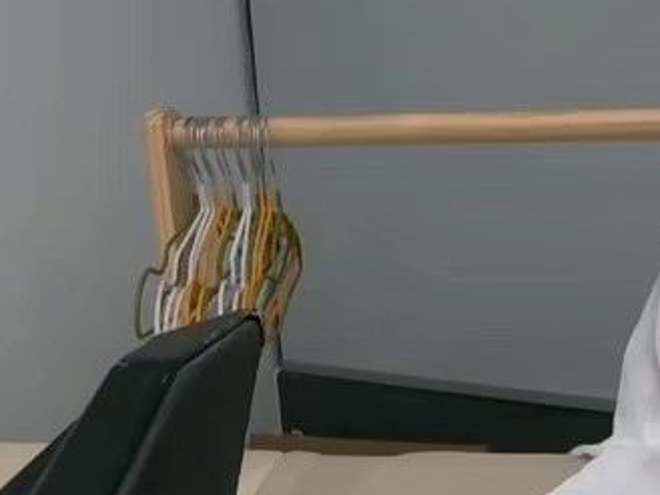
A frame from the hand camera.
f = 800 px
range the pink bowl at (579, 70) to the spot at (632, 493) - pink bowl not visible
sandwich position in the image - no sandwich in view
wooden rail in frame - true
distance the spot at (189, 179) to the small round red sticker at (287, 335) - can't see any small round red sticker
